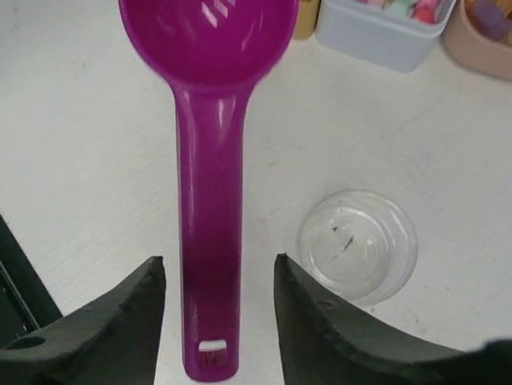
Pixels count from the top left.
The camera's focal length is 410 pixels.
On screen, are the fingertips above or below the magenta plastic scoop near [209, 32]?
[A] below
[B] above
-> [A] below
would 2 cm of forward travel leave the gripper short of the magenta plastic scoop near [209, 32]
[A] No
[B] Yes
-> [B] Yes
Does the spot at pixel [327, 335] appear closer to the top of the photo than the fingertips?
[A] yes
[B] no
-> [B] no
